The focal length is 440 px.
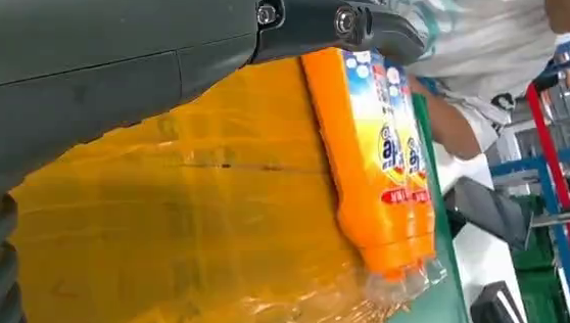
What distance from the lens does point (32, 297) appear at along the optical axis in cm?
21.1

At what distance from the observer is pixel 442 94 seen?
2.950 ft

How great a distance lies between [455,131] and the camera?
90.2 cm

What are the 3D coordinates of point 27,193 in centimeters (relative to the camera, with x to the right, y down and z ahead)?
(-12.4, 1.5, 21.9)

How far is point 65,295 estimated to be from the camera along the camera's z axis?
0.733 ft

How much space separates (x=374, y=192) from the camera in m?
0.41

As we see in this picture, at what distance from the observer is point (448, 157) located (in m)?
0.97

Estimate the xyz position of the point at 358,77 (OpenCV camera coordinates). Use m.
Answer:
(0.071, -0.082, 0.420)

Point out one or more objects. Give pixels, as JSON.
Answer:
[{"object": "yellow sheet", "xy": [183, 216]}]

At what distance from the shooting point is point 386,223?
415 mm

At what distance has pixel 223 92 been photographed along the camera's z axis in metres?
0.35
